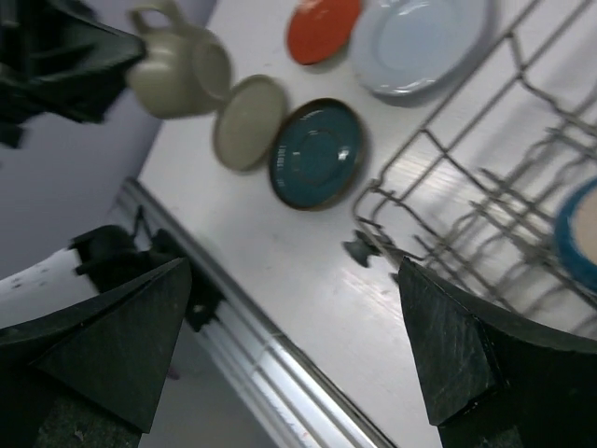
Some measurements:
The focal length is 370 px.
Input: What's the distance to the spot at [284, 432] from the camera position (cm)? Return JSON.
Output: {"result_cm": 40.4}
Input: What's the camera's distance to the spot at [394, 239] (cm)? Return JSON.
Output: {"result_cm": 37.1}
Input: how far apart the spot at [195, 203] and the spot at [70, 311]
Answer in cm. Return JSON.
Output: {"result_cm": 51.8}
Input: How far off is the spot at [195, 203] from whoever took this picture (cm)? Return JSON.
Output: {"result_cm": 59.1}
